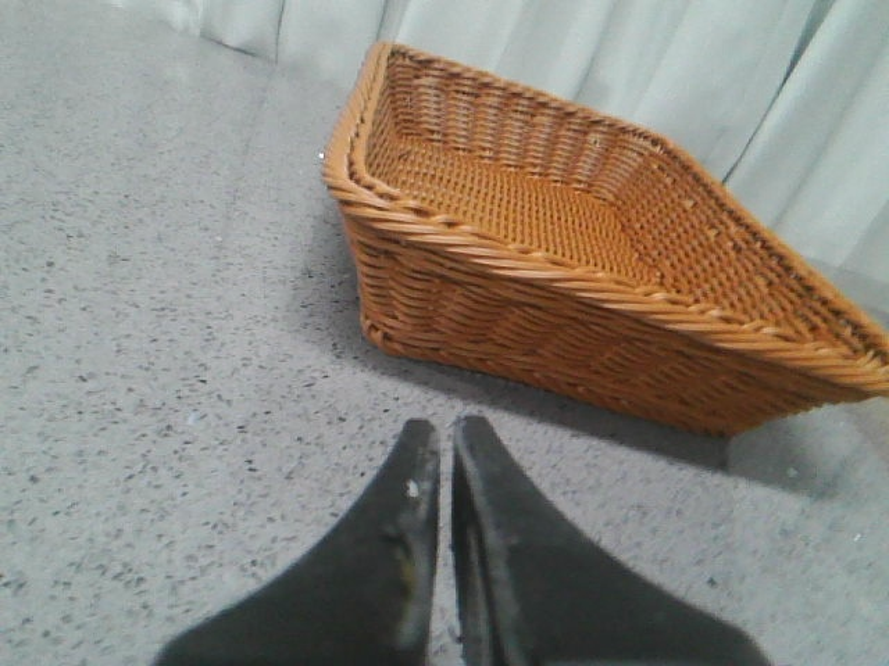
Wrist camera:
The gripper needs to line up with the brown basket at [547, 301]; what side-to-side move does that take? I need it in metres.
0.037 to the right
How far back from the lens is the brown basket? I need it in metres. Just the number.
0.231
